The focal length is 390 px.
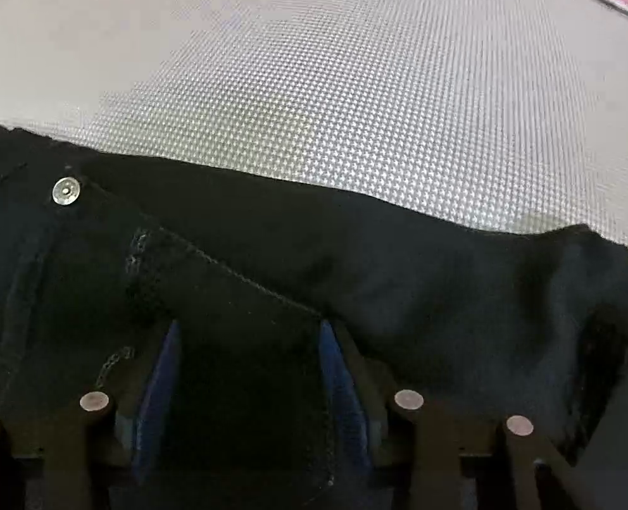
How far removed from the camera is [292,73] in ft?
0.58

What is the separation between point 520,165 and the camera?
15.6 cm

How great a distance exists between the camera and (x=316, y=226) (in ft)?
0.44

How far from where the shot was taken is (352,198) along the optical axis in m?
0.14

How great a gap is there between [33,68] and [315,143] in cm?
21.9

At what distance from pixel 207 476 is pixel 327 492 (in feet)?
0.12

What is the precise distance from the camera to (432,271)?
0.416 ft

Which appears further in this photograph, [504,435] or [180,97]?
[180,97]

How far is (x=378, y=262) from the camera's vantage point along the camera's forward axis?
12.8cm

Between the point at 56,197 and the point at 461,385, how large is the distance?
153 millimetres

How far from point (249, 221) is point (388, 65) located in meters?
0.11

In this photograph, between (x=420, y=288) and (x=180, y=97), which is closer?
(x=420, y=288)

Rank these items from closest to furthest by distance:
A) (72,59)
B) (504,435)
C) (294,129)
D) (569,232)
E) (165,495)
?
(504,435) < (165,495) < (569,232) < (294,129) < (72,59)

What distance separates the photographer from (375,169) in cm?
15.8

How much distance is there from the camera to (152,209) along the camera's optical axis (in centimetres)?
12.7

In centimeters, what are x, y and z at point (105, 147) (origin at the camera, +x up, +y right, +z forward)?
(5.3, -10.3, 16.9)

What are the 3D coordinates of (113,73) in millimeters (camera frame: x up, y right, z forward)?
(107, -115, 188)

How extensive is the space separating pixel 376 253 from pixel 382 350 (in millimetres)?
32

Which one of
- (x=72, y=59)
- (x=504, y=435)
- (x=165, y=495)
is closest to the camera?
(x=504, y=435)

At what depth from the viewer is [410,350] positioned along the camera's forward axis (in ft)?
0.39

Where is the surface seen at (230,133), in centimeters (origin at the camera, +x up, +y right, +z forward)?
(5.5, -3.7, 16.7)

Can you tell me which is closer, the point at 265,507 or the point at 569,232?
the point at 265,507

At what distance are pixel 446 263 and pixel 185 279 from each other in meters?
0.09
